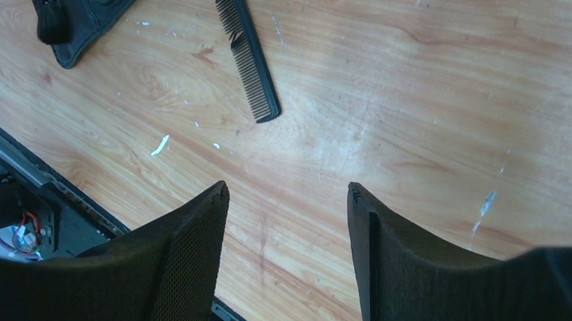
- How far across, left or right, is the brush at x=53, y=31 from the jaws? (Unit: meters) Positive means left.
= 0.244
- How far across, left or right, is the thin black comb at x=232, y=8 from the jaws? (Unit: meters) Positive means left.
= 0.043
